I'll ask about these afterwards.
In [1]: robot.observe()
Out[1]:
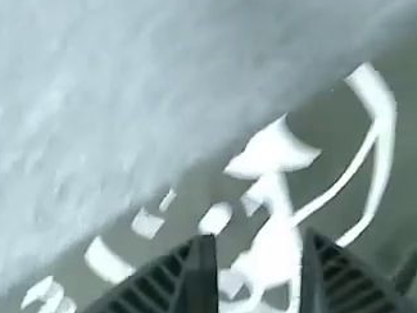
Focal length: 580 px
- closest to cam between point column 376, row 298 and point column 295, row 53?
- Point column 376, row 298
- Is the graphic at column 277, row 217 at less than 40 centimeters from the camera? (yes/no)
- Yes
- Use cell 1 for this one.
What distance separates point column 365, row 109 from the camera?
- 20.6 centimeters
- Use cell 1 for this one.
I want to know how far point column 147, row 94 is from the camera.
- 22.5 centimeters
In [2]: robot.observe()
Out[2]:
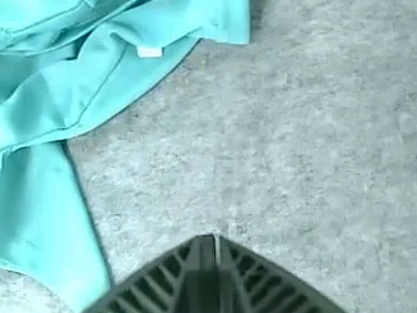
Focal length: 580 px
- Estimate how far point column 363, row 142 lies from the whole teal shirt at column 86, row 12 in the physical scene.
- 13.2 centimeters
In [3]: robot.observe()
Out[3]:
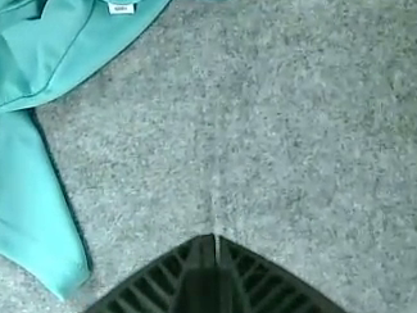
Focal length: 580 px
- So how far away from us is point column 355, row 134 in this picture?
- 23.3 centimeters
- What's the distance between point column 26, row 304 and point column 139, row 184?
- 7.3 centimeters
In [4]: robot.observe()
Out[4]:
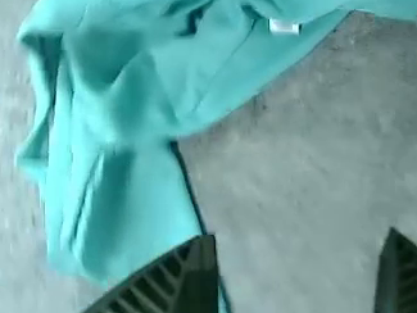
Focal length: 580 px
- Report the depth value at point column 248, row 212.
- 21.3 centimeters
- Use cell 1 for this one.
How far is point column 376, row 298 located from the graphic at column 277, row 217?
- 11.0 centimeters
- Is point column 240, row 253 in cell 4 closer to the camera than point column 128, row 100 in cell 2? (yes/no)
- Yes
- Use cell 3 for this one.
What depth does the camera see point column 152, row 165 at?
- 25.0 centimeters
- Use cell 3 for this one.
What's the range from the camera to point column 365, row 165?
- 23.3 centimeters
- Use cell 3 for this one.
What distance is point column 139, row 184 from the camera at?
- 25.1 centimeters
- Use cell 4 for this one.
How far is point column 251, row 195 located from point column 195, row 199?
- 2.1 centimeters
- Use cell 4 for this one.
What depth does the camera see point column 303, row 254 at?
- 21.0 centimeters
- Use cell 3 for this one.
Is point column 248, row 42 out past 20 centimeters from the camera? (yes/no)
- Yes
